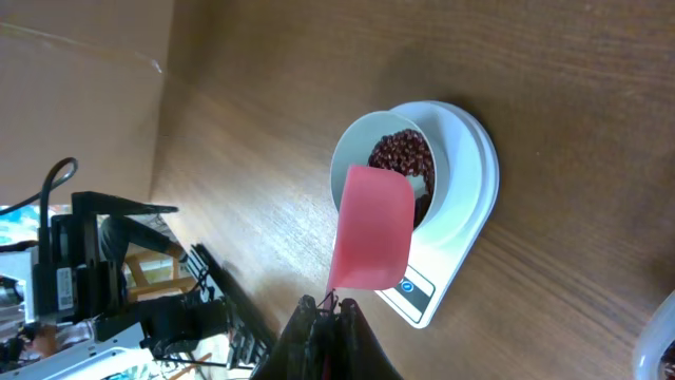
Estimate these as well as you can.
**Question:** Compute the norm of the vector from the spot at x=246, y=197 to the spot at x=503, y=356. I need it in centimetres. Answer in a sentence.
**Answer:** My estimate is 47.3cm.

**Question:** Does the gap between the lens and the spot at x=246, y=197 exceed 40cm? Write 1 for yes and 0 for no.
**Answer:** 1

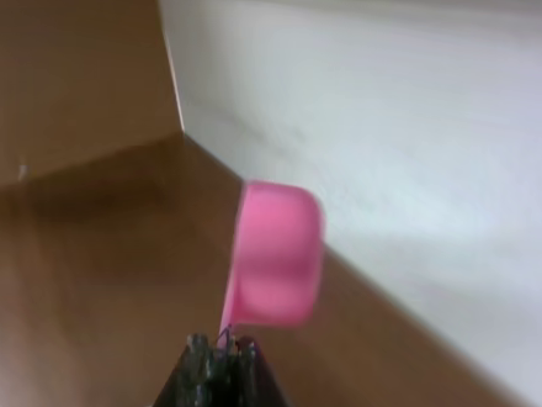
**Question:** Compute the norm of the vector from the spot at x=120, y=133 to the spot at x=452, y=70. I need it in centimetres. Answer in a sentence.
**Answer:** My estimate is 82.8cm.

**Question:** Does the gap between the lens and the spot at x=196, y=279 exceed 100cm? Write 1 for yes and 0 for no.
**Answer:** 0

